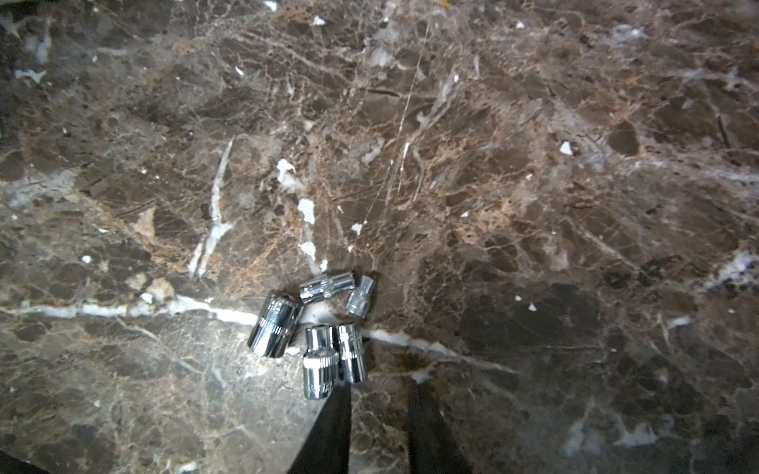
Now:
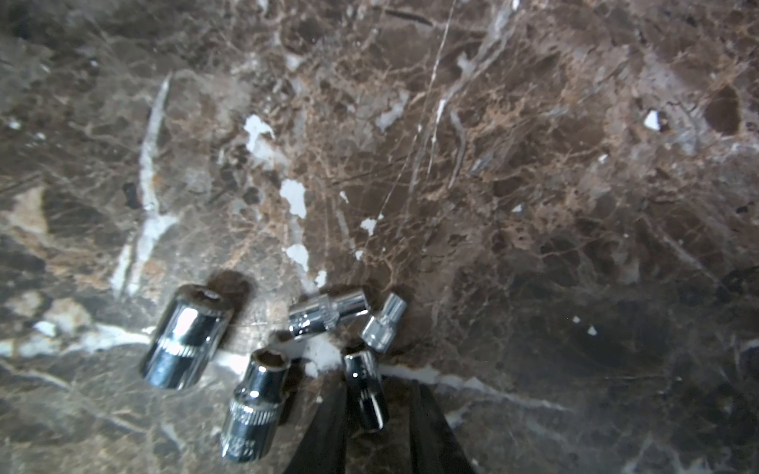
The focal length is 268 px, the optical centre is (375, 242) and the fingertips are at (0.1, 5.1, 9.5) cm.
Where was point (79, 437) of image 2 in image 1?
[159, 374]
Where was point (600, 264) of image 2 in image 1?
[534, 255]
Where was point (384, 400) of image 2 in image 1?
[366, 357]
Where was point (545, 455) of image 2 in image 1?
[500, 411]
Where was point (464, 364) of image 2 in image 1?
[429, 331]
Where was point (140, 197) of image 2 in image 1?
[210, 212]
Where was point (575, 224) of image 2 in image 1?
[511, 224]
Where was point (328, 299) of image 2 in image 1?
[327, 277]
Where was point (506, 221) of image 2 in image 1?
[456, 223]
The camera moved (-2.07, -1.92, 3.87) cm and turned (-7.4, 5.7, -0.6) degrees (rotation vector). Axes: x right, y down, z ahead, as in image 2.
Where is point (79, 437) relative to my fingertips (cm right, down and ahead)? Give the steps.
In image 1: (159, 374)
Lens distortion: small
Corrected for the turn = (159, 374) rotated by (7.4, -5.7, 0.6) degrees = (124, 340)
Shift in y = 340 - 437 = -97 px
Pixels from centre = 340 - 242 = 98 px
Depth = (focal length * move down - pixels from centre * move ahead) / shift = (268 * (-1.92) - 98 * 3.87) / (-97) = (-514.56 - 379.26) / (-97) = -893.82 / (-97) = 9.2 cm
Right of the camera: about -10.3 cm
Down from the camera: about 6.3 cm
Offset = (right, down, depth) - fingertips = (-10.3, 6.3, 9.2) - (0.1, 5.1, 9.5) = (-10.4, 1.2, -0.3) cm
If I closed now, would that point be between the fingertips? no
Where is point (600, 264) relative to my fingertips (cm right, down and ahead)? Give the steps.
In image 1: (534, 255)
Lens distortion: small
Corrected for the turn = (534, 255) rotated by (7.4, -5.7, 0.6) degrees = (500, 222)
Shift in x = 500 - 600 = -100 px
Pixels from centre = 500 - 375 = 125 px
Depth = (focal length * move right - pixels from centre * move ahead) / shift = (268 * (-2.07) - 125 * 3.87) / (-100) = (-554.76 - 483.75) / (-100) = -1038.51 / (-100) = 10.4 cm
Right of the camera = (x - centre x) * depth / focal length = (600 - 375) * 10.4 / 268 = 8.7 cm
Down from the camera = (y - centre y) * depth / focal length = (264 - 242) * 10.4 / 268 = 0.9 cm
Offset = (right, down, depth) - fingertips = (8.7, 0.9, 10.4) - (0.1, 5.1, 9.5) = (8.6, -4.2, 0.9) cm
If I closed now, would that point be between the fingertips? no
